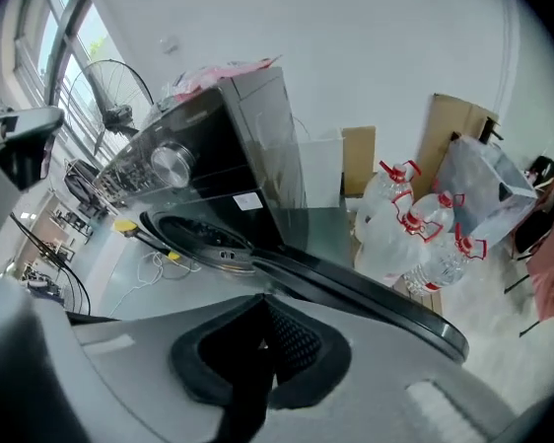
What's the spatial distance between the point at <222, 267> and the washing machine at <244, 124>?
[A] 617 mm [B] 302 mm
[A] 617 mm
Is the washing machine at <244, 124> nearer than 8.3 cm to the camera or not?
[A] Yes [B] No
[B] No
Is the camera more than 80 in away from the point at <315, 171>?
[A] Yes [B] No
[B] No
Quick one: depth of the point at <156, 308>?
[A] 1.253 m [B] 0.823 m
[B] 0.823 m
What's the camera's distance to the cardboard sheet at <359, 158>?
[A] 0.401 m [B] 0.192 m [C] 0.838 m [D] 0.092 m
[C] 0.838 m
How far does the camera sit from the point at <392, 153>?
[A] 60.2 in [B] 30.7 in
[B] 30.7 in
